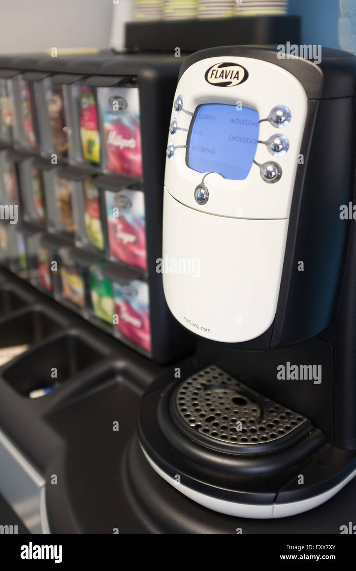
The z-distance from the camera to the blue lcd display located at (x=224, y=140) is 72.4 cm.
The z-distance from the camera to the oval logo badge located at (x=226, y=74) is 71.1 cm.
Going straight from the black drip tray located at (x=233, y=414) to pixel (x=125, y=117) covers 40.4 cm.
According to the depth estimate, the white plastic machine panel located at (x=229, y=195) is 71.5 cm from the camera.
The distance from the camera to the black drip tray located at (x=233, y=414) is 85.3 cm.
